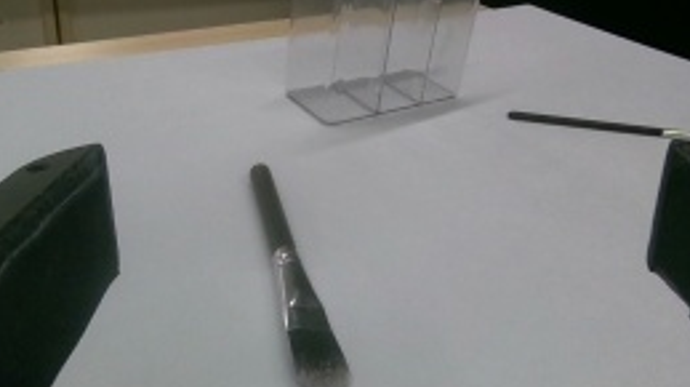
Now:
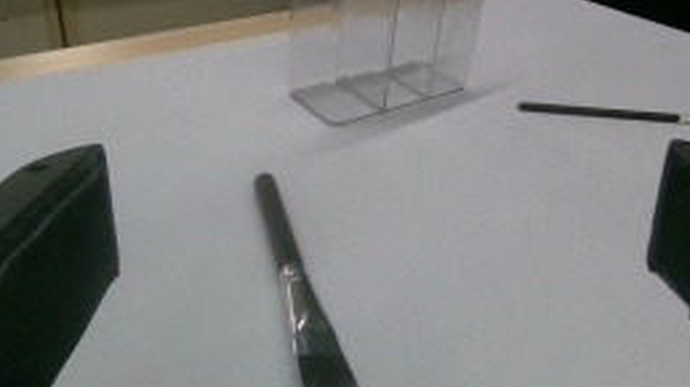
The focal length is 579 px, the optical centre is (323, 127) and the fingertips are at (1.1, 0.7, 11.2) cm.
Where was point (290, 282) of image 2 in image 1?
[282, 264]
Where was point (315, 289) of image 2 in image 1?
[307, 271]
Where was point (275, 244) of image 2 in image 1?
[269, 230]
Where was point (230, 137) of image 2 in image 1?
[226, 131]
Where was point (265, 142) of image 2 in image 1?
[260, 137]
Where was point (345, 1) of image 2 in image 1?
[342, 12]
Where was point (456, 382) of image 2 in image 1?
[443, 364]
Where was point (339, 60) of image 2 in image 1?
[336, 65]
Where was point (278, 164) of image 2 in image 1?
[273, 157]
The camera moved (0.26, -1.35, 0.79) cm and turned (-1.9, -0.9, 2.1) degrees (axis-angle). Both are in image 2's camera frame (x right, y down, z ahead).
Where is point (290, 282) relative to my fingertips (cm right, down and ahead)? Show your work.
Match in image 1: (282, 264)
Lens distortion: small
Without the rotation = (282, 264) rotated by (1.9, 0.9, -2.1) degrees = (296, 245)
Shift in y = 245 − 282 = -37 px
Pixels from centre = 245 − 127 = 118 px
Depth = (focal length × move down − pixels from centre × move ahead) / shift = (579 × (-1.35) − 118 × 0.79) / (-37) = (-781.65 − 93.22) / (-37) = -874.87 / (-37) = 23.6 cm
Right of the camera = (x − centre x) × depth / focal length = (290 − 323) × 23.6 / 579 = -1.3 cm
Down from the camera = (y − centre y) × depth / focal length = (282 − 127) × 23.6 / 579 = 6.3 cm
From the fingertips = (right, down, depth) − fingertips = (-1.3, 6.3, 23.6) − (1.1, 0.7, 11.2) = (-2.4, 5.6, 12.4) cm
Would the fingertips close on that exact spot? no
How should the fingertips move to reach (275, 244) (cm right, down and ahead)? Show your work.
Match in image 1: (269, 230)
Lens distortion: small
Without the rotation = (269, 230) rotated by (1.9, 0.9, -2.1) degrees = (282, 212)
Shift in y = 212 − 244 = -32 px
Pixels from centre = 212 − 127 = 85 px
Depth = (focal length × move down − pixels from centre × move ahead) / shift = (579 × (-1.35) − 85 × 0.79) / (-32) = (-781.65 − 67.15) / (-32) = -848.8 / (-32) = 26.5 cm
Right of the camera = (x − centre x) × depth / focal length = (275 − 323) × 26.5 / 579 = -2.2 cm
Down from the camera = (y − centre y) × depth / focal length = (244 − 127) × 26.5 / 579 = 5.4 cm
From the fingertips = (right, down, depth) − fingertips = (-2.2, 5.4, 26.5) − (1.1, 0.7, 11.2) = (-3.3, 4.7, 15.3) cm
Would the fingertips close on that exact spot? no
